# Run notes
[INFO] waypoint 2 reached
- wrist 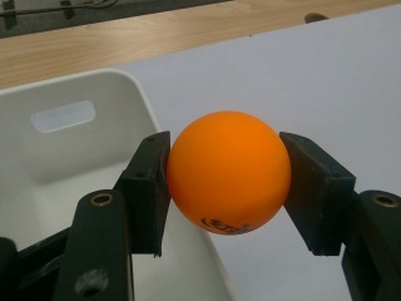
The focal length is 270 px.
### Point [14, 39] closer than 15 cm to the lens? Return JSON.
{"answer": false}

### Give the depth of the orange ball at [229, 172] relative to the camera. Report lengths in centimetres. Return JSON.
{"answer_cm": 7.3}

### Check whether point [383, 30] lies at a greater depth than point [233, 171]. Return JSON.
{"answer": true}

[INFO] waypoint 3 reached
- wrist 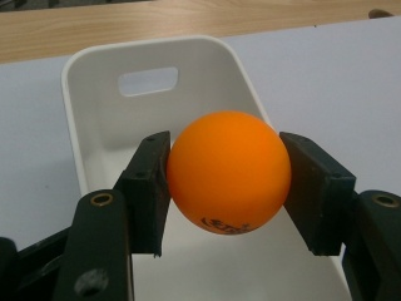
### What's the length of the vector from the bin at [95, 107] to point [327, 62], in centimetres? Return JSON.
{"answer_cm": 26.9}

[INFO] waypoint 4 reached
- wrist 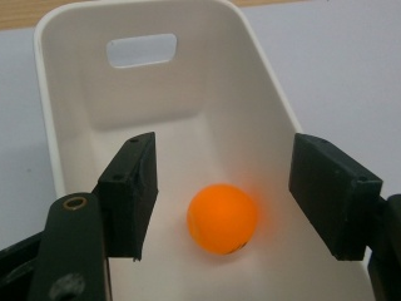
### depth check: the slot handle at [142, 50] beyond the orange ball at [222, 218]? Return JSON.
{"answer": true}

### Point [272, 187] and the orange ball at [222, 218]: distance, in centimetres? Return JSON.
{"answer_cm": 3.6}

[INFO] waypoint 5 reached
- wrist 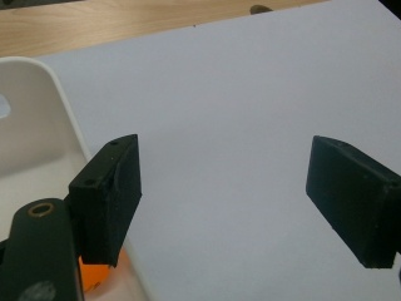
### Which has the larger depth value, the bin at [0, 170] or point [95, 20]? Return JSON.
{"answer": "point [95, 20]"}

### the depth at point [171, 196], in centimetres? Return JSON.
{"answer_cm": 23.4}

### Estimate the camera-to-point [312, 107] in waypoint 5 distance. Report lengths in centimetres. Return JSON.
{"answer_cm": 32.9}

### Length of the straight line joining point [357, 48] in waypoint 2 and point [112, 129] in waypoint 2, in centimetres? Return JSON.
{"answer_cm": 35.4}

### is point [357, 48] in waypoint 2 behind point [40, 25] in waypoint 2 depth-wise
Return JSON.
{"answer": false}

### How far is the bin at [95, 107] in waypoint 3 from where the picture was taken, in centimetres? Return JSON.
{"answer_cm": 18.3}

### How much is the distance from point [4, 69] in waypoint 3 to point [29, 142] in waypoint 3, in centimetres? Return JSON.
{"answer_cm": 8.7}

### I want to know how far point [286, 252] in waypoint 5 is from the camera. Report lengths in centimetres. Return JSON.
{"answer_cm": 23.5}

